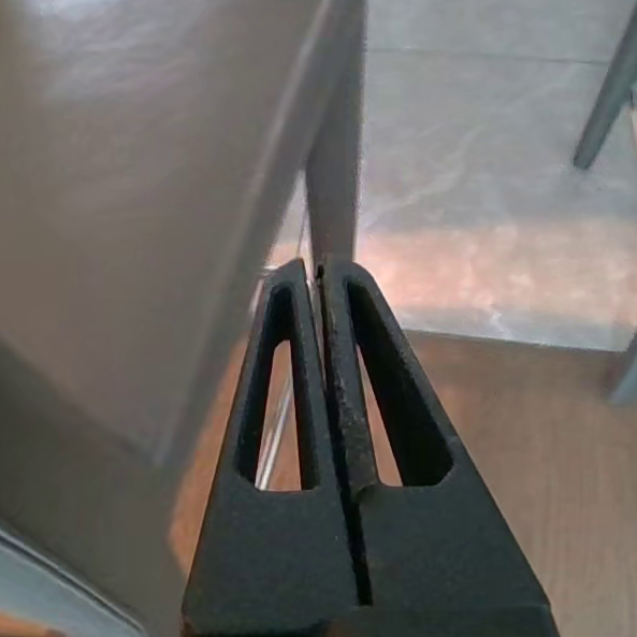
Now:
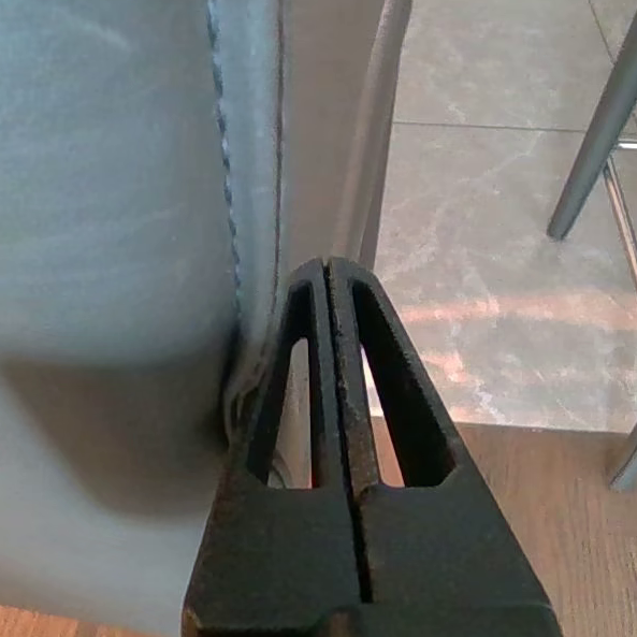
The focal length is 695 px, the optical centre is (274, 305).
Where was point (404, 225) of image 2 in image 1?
[429, 151]
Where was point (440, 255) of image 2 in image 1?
[463, 181]
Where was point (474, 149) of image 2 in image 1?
[506, 80]
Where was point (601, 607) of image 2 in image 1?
[585, 506]
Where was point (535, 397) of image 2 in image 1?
[542, 316]
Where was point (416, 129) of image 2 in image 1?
[450, 59]
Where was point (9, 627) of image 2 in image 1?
hidden
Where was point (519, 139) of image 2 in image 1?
[553, 70]
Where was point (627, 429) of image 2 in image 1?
[631, 349]
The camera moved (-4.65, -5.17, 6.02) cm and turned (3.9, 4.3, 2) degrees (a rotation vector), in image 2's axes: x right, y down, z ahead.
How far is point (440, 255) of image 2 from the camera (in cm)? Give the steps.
Match in image 1: (463, 181)
Lens distortion: small
Corrected for the turn = (463, 181) rotated by (-3.9, -4.3, -2) degrees = (403, 226)
Shift in x = 403 - 440 = -37 px
Pixels from centre = 403 - 274 = 129 px
Depth = (focal length * move right - pixels from centre * move ahead) / shift = (695 * (-4.65) - 129 * 6.02) / (-37) = (-3231.75 - 776.58) / (-37) = -4008.33 / (-37) = 108.3 cm
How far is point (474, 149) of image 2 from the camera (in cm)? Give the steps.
Match in image 1: (506, 80)
Lens distortion: small
Corrected for the turn = (506, 80) rotated by (-3.9, -4.3, -2) degrees = (439, 129)
Shift in x = 439 - 474 = -35 px
Pixels from centre = 439 - 274 = 165 px
Depth = (focal length * move right - pixels from centre * move ahead) / shift = (695 * (-4.65) - 165 * 6.02) / (-35) = (-3231.75 - 993.3) / (-35) = -4225.05 / (-35) = 120.7 cm
